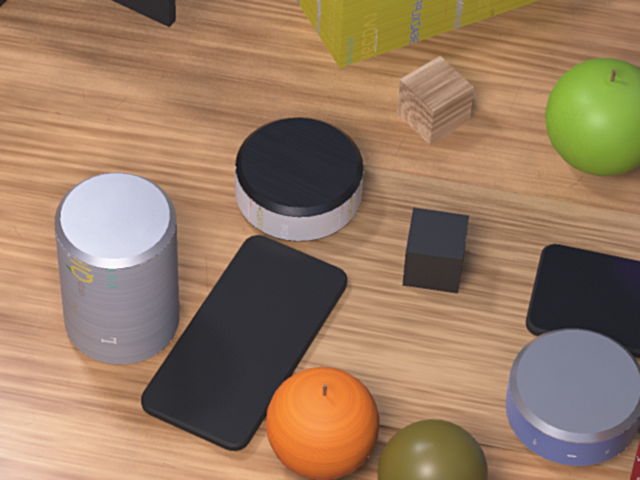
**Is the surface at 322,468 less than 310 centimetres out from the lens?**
Yep.

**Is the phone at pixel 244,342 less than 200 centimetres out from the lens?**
Yep.

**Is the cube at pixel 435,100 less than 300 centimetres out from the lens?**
Yep.

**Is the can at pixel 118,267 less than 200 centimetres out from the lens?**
Yep.

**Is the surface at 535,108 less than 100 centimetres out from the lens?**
Nope.

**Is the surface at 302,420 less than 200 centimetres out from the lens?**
Yep.

